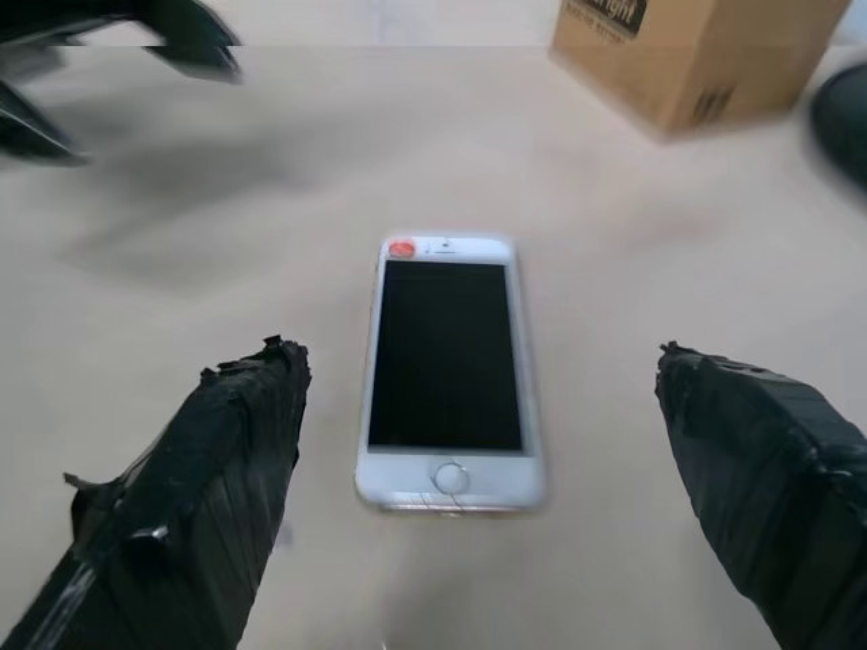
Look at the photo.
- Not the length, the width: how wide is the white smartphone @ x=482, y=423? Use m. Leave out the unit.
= 0.06
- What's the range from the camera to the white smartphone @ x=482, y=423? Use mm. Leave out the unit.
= 169
